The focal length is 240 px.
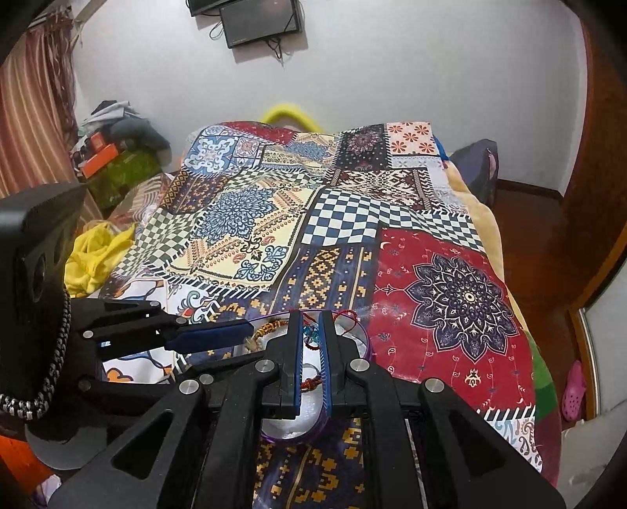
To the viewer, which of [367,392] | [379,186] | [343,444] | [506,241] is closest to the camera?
[367,392]

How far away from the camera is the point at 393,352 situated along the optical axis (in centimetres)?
16.4

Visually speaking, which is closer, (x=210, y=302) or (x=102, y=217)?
(x=210, y=302)

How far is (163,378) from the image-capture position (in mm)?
180

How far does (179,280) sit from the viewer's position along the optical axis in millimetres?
274

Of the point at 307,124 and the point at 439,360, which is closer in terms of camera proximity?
the point at 439,360

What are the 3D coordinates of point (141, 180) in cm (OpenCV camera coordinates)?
(-113.2, -54.1, 132.4)

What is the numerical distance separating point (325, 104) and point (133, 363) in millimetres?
1360

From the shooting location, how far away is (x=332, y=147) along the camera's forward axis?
2.085 ft

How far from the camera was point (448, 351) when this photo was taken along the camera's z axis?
5.92 inches

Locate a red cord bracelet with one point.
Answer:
(311, 333)

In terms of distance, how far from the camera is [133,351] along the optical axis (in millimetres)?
106

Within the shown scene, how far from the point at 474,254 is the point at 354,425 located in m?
0.23

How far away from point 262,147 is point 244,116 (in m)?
0.93

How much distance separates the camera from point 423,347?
15.9 centimetres

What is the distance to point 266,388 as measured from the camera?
7.1cm

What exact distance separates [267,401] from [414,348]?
0.14 metres

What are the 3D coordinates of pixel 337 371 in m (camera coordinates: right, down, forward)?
(0.011, 0.038, 0.075)

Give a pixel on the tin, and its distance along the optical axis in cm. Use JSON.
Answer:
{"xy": [364, 340], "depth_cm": 14.7}
